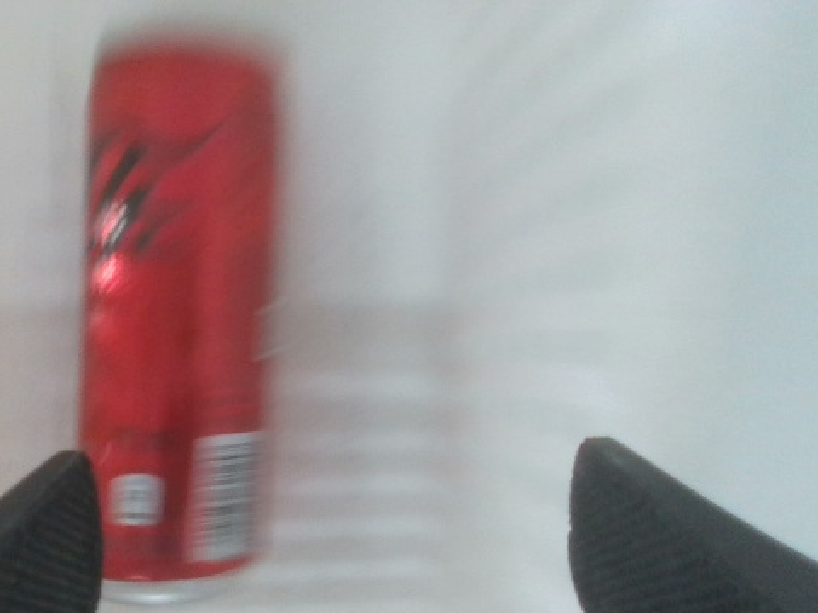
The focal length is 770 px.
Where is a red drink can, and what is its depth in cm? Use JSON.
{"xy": [179, 324], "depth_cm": 19.4}
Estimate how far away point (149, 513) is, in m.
0.193
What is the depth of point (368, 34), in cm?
26.5
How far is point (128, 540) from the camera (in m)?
0.193
